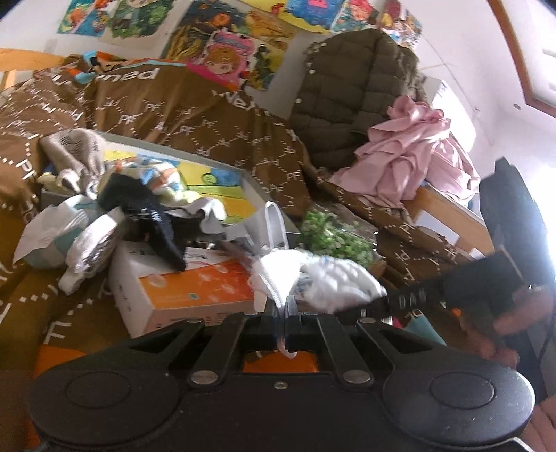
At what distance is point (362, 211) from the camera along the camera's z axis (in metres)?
0.560

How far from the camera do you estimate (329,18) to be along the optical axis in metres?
0.946

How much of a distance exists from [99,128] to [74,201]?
39.2 centimetres

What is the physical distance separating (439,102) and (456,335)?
1.679 meters

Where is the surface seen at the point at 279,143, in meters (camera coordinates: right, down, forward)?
(-0.004, -0.271, 0.697)

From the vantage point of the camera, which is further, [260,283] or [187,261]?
[187,261]

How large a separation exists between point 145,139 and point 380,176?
57.2 centimetres

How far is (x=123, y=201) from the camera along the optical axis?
16.1cm

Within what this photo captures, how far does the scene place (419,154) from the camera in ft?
2.049

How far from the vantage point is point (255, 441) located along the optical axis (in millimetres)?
40

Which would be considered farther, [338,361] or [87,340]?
[87,340]

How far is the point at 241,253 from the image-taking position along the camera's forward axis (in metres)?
0.255

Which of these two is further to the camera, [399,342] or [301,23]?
[301,23]

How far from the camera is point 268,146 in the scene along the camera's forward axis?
2.140 feet

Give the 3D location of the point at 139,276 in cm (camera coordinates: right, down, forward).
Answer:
(-9.4, 2.4, 15.3)

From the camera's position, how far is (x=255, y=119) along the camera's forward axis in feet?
2.251

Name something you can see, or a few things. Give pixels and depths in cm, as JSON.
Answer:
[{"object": "dark quilted jacket", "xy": [351, 87], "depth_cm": 80.3}, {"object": "orange-and-white box", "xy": [188, 289], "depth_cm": 17.5}, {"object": "pink garment", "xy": [410, 153], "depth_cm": 62.7}, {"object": "plain white cloth", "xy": [278, 271], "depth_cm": 14.9}]

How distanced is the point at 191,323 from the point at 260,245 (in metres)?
0.156
